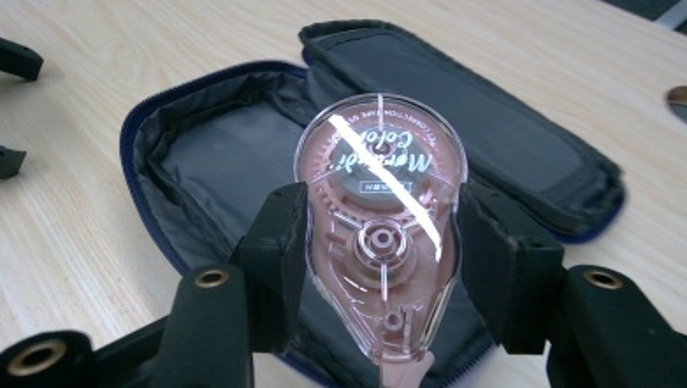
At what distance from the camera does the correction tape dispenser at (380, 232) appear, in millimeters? 95
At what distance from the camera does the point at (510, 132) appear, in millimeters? 221
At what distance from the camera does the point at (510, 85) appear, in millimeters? 288
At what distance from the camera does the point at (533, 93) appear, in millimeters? 283
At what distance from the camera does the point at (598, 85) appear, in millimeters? 288
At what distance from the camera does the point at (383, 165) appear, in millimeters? 108
